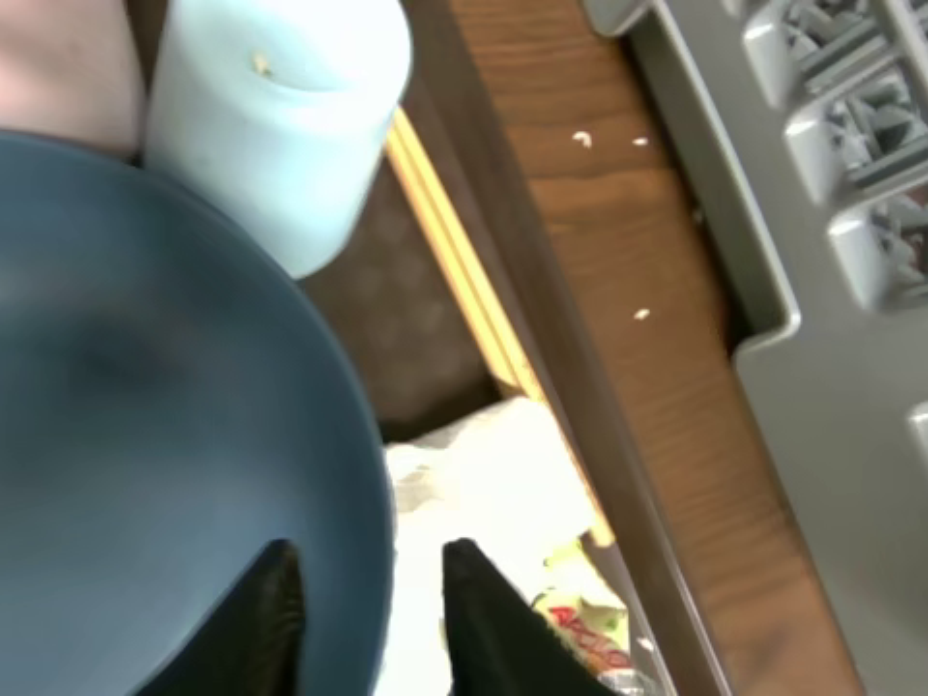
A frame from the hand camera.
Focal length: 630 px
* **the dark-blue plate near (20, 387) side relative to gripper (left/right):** Left
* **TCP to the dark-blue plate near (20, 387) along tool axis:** 0.09 meters
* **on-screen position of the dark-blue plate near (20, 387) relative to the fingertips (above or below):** Above
